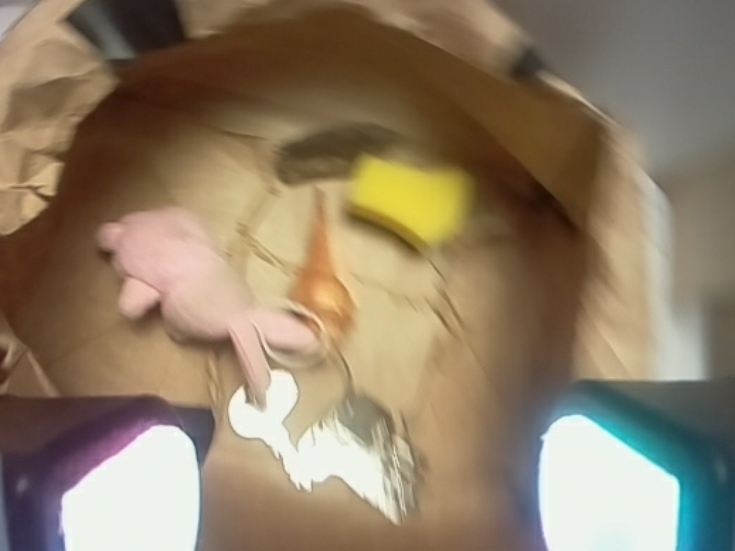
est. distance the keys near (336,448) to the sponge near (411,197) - 12.7 cm
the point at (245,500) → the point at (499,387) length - 13.6 cm
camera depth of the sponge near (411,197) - 23.3 cm
